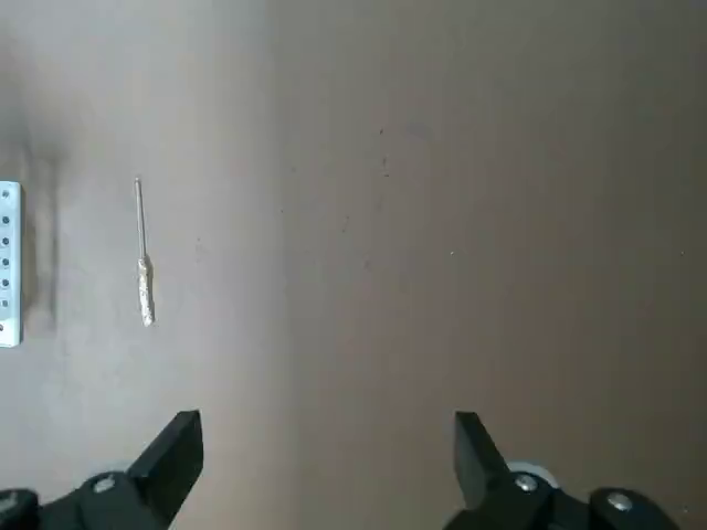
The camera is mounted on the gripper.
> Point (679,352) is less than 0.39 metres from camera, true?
no
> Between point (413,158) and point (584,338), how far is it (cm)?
33.9 centimetres
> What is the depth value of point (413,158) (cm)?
55.2 centimetres
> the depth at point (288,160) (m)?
0.550 metres
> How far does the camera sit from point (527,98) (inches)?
21.5 inches
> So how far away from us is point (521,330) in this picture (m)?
0.581 metres
